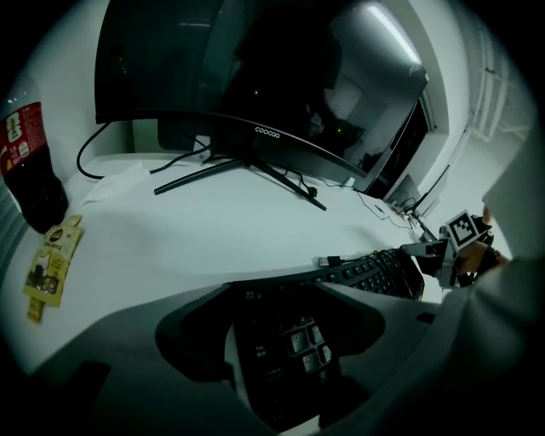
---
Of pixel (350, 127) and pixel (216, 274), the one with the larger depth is pixel (350, 127).
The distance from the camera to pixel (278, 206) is 23.4 centimetres.
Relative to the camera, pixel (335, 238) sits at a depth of 22.6 centimetres.
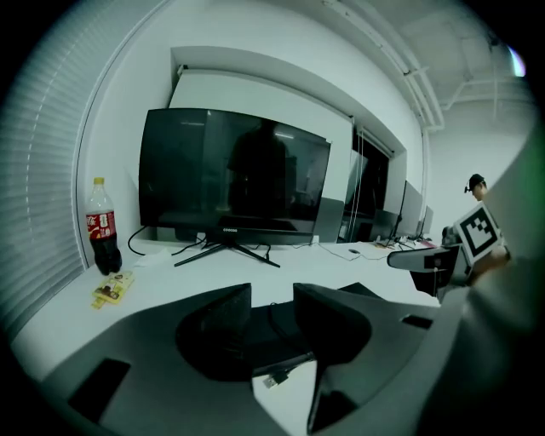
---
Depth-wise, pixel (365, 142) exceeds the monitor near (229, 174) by 64.3 centimetres.
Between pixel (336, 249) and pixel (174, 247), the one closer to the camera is pixel (174, 247).
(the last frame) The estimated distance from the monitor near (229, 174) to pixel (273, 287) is 33.6 centimetres.
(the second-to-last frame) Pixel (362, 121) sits 18.8 centimetres from the camera.
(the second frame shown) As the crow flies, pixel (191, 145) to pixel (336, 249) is 74.8 centimetres.
